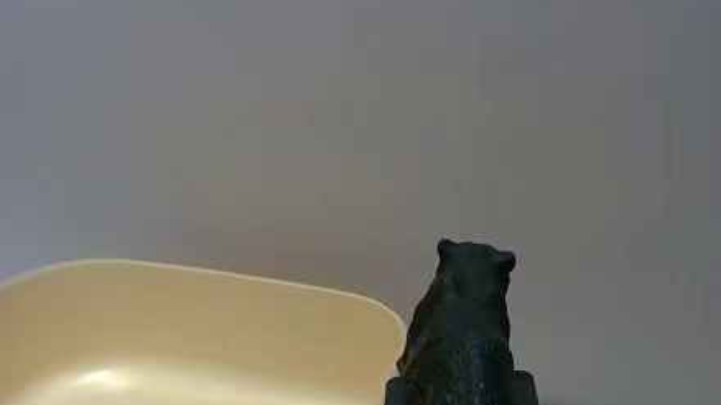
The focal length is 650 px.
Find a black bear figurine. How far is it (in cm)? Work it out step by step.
Location: (455, 364)
Opposite edges: (405, 386), (510, 379)
Apparent span = √((510 − 405)² + (386 − 379)²) = 105 px
Physical span ≈ 2.5 cm
Distance = focal length × physical span / apparent span = 650 × 2.5 / 105 = 15.5 cm
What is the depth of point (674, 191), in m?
0.361
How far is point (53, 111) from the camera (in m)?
0.413
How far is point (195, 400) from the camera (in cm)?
41.2
